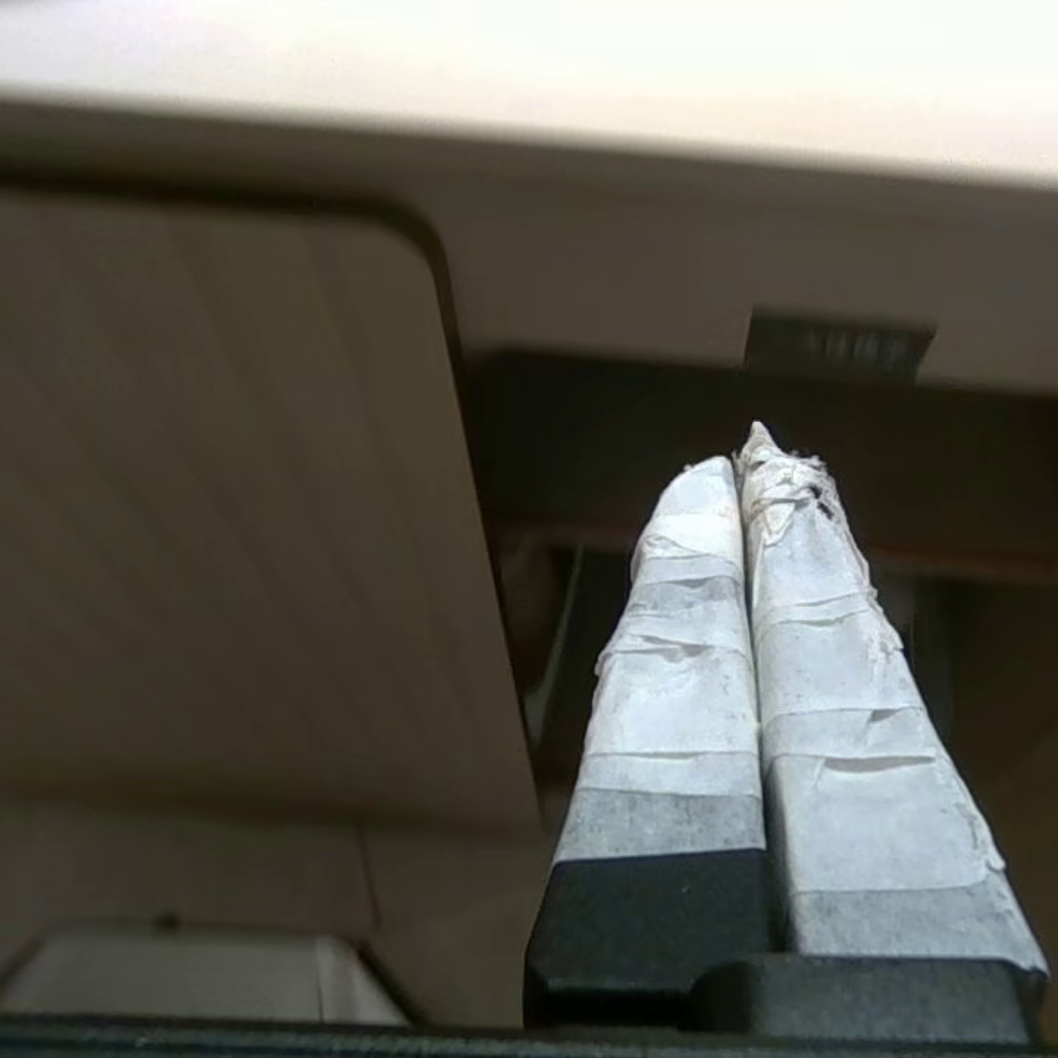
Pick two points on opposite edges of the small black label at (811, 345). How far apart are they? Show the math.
True span ≈ 6.9 cm
Opposite edges: (747, 340), (924, 356)
Span in the image = √((924 − 747)² + (356 − 340)²) = 178 px
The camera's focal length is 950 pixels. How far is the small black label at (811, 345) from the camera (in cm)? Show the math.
Distance from the camera = focal length × true span / span in the image = 950 × 6.9 / 178 = 36.8 cm
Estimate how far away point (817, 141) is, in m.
0.276
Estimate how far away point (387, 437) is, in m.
0.409
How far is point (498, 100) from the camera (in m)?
0.279
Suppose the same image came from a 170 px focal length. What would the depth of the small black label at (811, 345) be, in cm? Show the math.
Distance from the camera = focal length × true span / span in the image = 170 × 6.9 / 178 = 6.6 cm
